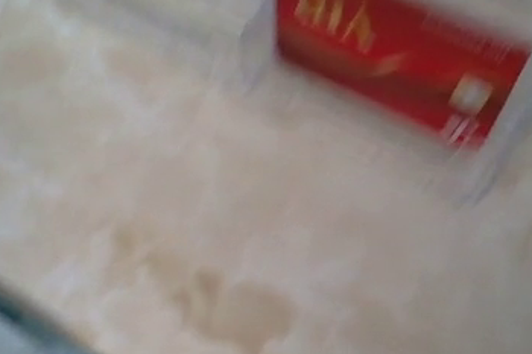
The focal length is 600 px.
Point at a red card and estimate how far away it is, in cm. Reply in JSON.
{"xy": [427, 64], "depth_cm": 19.4}
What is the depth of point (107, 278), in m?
0.221
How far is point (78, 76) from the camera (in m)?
0.244
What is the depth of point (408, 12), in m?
0.182
